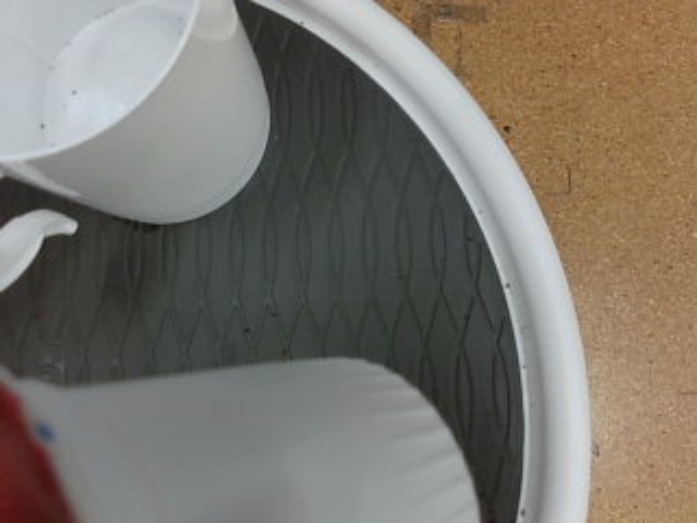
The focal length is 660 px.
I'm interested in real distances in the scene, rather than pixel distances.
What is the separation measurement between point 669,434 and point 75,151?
0.33 meters

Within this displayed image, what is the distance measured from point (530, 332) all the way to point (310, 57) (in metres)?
0.11

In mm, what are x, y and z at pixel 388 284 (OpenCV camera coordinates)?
(9, 7, 194)

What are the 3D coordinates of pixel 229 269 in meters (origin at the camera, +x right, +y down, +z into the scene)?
(-0.039, 0.002, 0.198)

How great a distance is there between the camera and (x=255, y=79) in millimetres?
186

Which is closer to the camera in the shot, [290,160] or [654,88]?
[290,160]

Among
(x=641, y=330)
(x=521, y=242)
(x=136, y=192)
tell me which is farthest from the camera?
(x=641, y=330)

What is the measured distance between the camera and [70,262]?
20.1 cm

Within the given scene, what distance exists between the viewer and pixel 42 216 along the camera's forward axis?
0.553 feet

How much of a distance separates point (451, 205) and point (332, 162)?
39mm

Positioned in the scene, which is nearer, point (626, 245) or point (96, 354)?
point (96, 354)

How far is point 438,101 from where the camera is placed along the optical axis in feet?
0.64

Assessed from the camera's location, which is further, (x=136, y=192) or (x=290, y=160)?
(x=290, y=160)

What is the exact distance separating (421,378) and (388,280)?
30 mm

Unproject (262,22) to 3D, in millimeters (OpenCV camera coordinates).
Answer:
(-30, -75, 210)

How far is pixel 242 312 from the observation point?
7.70 inches

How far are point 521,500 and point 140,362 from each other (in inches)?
4.48

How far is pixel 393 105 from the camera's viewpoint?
0.20 metres

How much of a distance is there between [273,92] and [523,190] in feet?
0.27

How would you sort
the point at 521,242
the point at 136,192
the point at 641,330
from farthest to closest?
the point at 641,330
the point at 521,242
the point at 136,192

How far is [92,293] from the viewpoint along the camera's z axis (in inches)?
7.84

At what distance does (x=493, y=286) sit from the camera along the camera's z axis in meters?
0.19

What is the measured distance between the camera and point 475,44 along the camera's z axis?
1.303 feet
